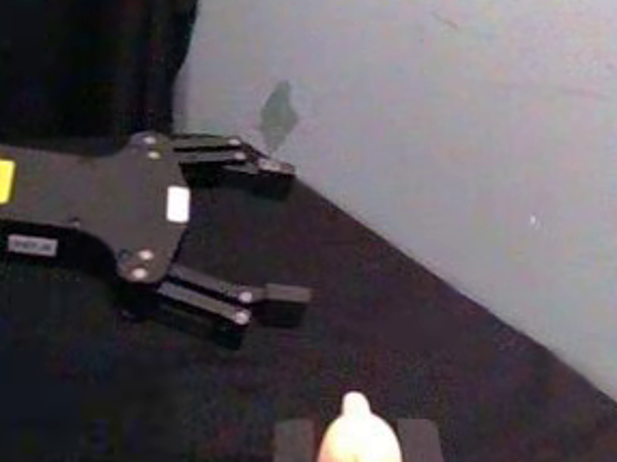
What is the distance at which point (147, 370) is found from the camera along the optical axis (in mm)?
479

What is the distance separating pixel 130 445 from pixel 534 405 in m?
0.229

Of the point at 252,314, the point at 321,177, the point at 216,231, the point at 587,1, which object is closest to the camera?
the point at 252,314

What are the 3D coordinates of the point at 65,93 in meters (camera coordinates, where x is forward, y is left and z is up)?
(0.971, 0.280, 0.160)

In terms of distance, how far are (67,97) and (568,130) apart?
2.082 ft

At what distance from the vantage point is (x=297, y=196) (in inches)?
29.57

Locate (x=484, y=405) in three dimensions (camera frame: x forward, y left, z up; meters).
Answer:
(0.490, -0.101, -0.099)

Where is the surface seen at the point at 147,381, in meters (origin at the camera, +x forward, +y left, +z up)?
(0.470, 0.088, -0.082)

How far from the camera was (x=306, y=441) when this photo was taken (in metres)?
0.152

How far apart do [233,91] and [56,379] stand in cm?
49.8

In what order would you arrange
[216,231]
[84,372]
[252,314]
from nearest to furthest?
[252,314] → [84,372] → [216,231]

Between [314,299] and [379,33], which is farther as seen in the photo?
[379,33]

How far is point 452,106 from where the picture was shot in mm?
617

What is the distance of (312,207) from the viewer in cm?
73.4

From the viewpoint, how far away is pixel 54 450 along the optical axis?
1.343 feet

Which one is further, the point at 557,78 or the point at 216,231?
the point at 216,231

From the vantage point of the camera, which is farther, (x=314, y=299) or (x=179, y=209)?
(x=314, y=299)

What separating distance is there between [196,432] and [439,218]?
283 millimetres

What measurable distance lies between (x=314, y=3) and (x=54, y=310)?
37.5 centimetres

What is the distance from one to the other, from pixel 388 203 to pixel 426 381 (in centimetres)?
22.0

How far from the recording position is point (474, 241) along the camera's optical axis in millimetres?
613

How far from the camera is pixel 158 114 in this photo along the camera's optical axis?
0.989 m

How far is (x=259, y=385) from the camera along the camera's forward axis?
1.576 ft
